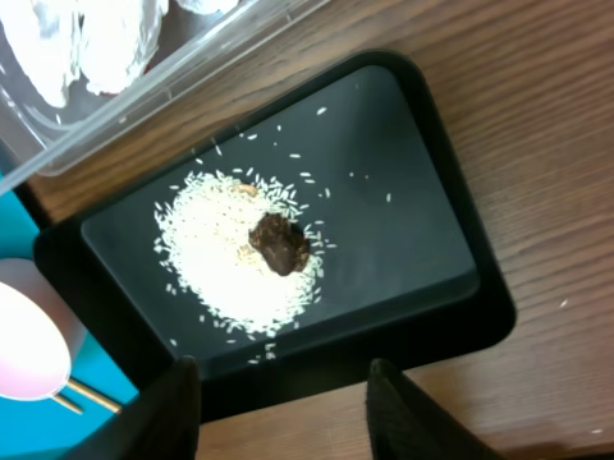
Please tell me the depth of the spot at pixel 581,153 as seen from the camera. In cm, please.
24.0 centimetres

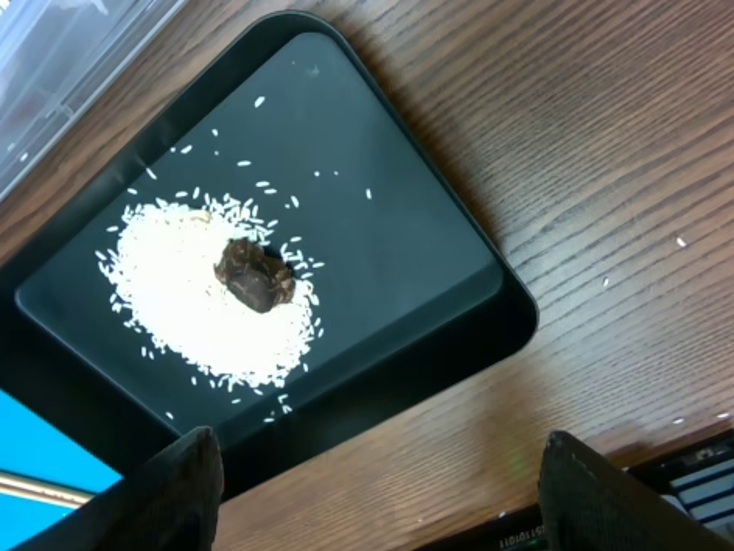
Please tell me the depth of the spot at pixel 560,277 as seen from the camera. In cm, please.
27.3 centimetres

